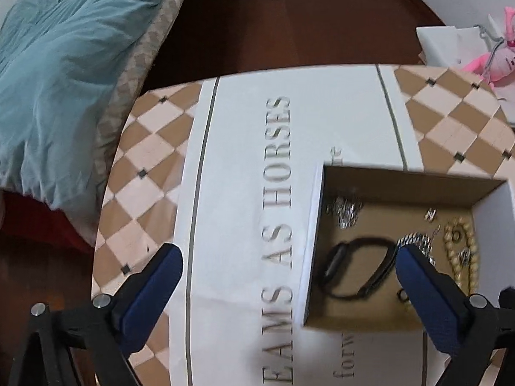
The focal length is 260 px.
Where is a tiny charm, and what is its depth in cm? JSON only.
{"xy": [346, 209], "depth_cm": 24.6}
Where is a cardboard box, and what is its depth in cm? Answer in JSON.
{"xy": [398, 198], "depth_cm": 23.3}
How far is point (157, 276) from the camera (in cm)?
8.5
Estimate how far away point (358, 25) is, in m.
1.090
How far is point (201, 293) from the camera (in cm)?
22.4
